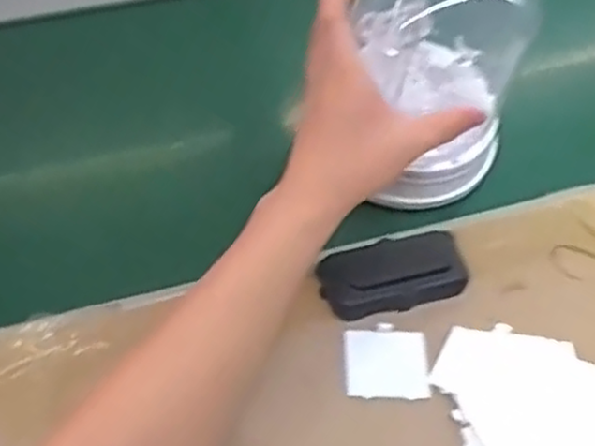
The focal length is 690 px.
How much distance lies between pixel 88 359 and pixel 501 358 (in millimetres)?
287

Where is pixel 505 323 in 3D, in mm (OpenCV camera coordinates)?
(148, 73, 515)

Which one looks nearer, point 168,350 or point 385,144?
point 168,350

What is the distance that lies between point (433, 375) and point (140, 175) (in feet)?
1.955

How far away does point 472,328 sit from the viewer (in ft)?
1.670

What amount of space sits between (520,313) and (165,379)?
27.2 centimetres

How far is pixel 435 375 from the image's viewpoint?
0.490 metres

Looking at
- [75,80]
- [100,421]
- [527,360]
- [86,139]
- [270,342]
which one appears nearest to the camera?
[100,421]

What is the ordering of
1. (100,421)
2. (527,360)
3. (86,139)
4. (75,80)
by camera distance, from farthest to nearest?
(86,139) → (75,80) → (527,360) → (100,421)

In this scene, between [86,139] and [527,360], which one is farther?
[86,139]

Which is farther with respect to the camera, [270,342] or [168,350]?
[270,342]

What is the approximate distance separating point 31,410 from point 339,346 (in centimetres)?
21.7

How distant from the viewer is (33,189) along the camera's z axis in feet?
2.995

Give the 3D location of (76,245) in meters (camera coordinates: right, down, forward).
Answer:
(-0.325, 0.033, 0.987)

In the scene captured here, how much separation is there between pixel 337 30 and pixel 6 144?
53.8 centimetres

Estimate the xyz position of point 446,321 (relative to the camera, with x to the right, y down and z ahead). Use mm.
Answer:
(106, 71, 511)

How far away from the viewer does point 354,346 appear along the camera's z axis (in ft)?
1.616

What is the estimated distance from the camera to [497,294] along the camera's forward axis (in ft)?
1.739

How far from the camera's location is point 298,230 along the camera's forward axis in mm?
448

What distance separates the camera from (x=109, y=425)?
1.237ft

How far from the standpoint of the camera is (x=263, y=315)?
43.8 cm

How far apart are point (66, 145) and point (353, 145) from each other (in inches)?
21.37

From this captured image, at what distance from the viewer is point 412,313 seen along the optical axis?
0.511 meters
